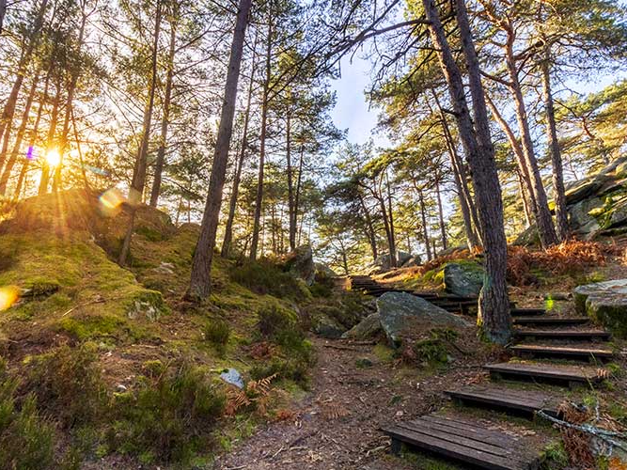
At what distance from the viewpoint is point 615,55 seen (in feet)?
31.8

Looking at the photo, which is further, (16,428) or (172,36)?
(172,36)

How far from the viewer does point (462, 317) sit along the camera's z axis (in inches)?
284

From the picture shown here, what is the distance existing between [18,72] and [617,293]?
1353cm

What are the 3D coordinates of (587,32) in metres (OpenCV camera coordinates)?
(7.93, -5.91, 9.40)

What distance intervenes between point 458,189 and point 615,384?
50.6ft

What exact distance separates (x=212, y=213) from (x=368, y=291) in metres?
9.02

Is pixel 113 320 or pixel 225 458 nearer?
pixel 225 458

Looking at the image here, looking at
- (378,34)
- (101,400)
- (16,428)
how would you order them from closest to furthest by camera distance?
(16,428) < (101,400) < (378,34)

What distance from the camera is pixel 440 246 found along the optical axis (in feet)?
132

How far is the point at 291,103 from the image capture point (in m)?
13.6

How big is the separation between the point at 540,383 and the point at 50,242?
28.4 ft

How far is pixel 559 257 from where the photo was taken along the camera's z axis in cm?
900

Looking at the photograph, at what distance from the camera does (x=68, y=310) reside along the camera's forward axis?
4127mm

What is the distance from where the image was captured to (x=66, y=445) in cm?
240

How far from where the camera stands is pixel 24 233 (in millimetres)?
6014

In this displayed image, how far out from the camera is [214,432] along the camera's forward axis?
305 cm

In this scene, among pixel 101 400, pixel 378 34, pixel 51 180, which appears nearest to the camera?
pixel 101 400

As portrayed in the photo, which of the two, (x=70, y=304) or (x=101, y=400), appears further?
(x=70, y=304)

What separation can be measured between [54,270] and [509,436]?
21.9 ft

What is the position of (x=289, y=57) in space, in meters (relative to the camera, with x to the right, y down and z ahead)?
(-0.99, -6.94, 11.92)

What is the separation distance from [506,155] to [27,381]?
21909 millimetres

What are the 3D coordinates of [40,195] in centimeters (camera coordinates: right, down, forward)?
(-758, -108, 804)
